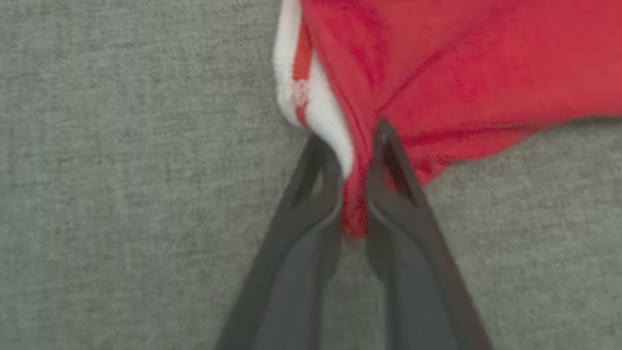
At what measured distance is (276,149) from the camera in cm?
10.4

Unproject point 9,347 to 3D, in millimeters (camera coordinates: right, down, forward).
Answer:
(-61, 35, 104)

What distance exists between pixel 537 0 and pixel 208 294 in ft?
0.314

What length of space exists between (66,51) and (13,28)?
0.050ft

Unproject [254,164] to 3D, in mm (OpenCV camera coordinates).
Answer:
(-12, -3, 104)

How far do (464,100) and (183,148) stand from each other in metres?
0.062

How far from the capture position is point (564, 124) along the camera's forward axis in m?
0.101

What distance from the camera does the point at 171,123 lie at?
106mm

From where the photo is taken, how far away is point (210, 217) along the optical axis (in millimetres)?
104

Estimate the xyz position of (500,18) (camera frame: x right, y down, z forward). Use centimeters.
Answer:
(4.3, -3.5, 10.1)

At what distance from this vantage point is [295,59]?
0.101 meters

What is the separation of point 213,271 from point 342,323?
0.092 feet

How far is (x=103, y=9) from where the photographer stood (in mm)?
110

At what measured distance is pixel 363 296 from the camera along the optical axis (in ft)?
0.330

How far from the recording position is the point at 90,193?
4.16 inches

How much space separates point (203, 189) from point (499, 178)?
63 millimetres

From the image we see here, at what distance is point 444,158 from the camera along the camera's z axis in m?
0.102

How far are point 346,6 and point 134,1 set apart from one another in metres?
0.050
